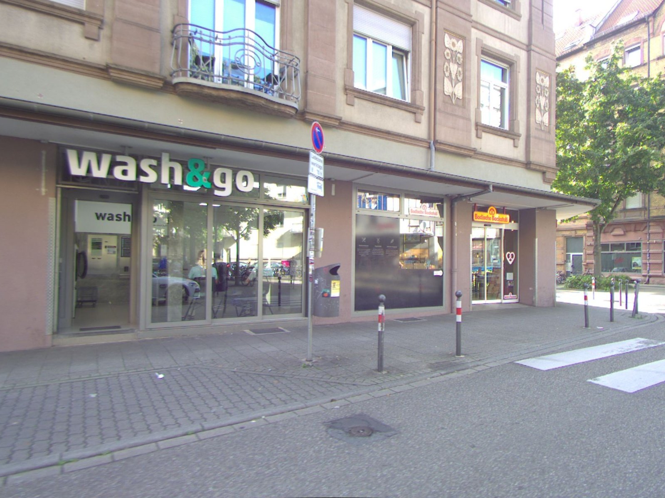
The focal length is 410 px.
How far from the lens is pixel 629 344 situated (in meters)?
6.91

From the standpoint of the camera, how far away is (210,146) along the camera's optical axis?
653cm

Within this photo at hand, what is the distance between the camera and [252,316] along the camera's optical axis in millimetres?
7872

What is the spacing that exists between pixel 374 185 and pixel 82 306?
300 inches

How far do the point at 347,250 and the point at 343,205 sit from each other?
939 millimetres

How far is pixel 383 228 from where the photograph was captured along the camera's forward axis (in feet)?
31.0

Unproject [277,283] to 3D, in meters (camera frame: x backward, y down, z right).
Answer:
(-11.79, 0.95, -1.59)

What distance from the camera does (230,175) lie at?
731 centimetres

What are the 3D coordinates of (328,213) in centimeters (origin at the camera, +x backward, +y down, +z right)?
(-868, -72, -9)

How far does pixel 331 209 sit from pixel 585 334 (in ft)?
18.2

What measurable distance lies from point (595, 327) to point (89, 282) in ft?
39.8

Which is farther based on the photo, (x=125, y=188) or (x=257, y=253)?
(x=257, y=253)

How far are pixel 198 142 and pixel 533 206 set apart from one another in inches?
403

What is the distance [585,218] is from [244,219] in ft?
99.3

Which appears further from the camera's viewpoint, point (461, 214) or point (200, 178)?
point (461, 214)

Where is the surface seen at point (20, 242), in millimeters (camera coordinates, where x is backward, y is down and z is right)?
(-5995, -83, -4530)

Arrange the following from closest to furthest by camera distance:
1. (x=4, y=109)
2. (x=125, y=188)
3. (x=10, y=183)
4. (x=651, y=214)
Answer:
(x=4, y=109) < (x=10, y=183) < (x=125, y=188) < (x=651, y=214)

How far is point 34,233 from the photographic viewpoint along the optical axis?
6.08 m

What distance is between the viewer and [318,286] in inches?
214

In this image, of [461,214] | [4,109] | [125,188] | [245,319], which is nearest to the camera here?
[4,109]

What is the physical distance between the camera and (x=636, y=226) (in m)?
29.7

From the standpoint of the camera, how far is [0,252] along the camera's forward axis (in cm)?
588
